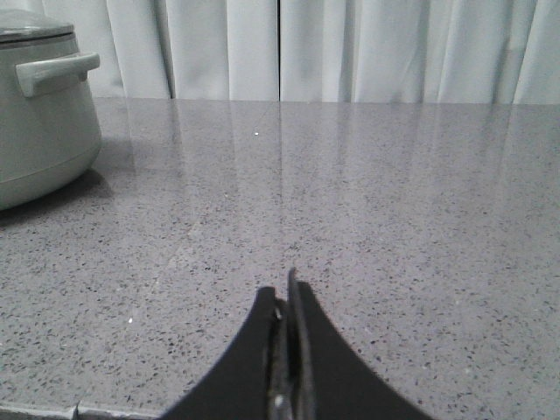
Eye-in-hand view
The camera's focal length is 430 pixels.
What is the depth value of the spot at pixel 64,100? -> Roughly 36.6cm from the viewpoint.
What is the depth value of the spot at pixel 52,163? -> Roughly 36.5cm from the viewpoint.
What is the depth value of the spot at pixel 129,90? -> Roughly 78.7cm from the viewpoint.
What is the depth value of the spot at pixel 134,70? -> Roughly 76.7cm from the viewpoint.
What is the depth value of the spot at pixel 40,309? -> Roughly 25.6cm from the viewpoint.
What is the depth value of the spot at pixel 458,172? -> Roughly 44.2cm from the viewpoint.
